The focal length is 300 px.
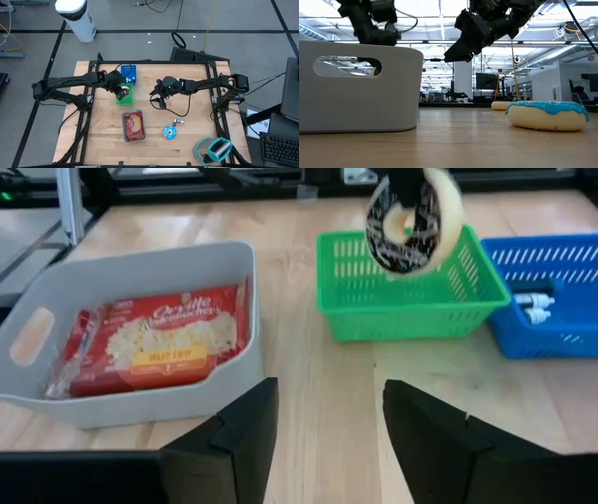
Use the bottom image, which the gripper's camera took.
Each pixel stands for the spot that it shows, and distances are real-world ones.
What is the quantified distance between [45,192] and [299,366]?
619mm

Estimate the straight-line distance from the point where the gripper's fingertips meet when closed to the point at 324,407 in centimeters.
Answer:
15.1

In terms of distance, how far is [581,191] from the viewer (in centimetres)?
41.3

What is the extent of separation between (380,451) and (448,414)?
0.554 ft

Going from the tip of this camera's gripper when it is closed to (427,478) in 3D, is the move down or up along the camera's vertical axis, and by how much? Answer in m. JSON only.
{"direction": "down", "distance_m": 0.017}

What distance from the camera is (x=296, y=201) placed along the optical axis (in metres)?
0.47

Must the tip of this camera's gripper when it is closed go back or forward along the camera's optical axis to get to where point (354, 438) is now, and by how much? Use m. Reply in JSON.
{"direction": "forward", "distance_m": 0.126}

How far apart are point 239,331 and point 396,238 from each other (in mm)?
148

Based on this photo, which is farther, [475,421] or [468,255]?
[468,255]

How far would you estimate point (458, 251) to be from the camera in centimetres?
30.7

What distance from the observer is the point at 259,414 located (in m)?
0.08

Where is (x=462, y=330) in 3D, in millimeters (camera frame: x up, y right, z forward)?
(6, 145, 269)

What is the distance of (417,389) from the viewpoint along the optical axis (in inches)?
3.69

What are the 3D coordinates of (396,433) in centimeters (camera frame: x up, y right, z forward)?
(-3.0, 3.0, 9.3)

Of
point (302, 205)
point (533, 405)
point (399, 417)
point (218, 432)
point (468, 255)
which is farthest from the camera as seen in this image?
point (302, 205)

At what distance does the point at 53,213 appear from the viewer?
51.8 cm

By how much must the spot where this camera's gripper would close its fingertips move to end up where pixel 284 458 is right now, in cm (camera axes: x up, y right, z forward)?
(-7.4, -2.3, 12.2)

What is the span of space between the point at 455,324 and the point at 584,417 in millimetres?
115

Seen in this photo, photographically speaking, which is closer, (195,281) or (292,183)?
(195,281)

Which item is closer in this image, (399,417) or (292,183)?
(399,417)

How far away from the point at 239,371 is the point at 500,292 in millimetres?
215

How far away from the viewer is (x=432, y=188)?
210 mm

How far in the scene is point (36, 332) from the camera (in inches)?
10.89

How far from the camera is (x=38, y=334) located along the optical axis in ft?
0.91

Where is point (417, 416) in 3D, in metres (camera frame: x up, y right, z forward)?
(-0.021, 0.031, 0.080)

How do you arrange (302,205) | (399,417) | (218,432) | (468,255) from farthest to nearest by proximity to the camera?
(302,205) > (468,255) > (399,417) > (218,432)

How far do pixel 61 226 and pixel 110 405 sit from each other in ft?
1.42
